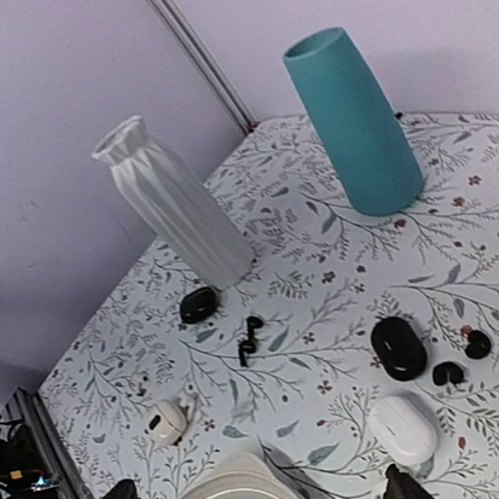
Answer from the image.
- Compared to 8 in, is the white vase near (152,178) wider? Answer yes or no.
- no
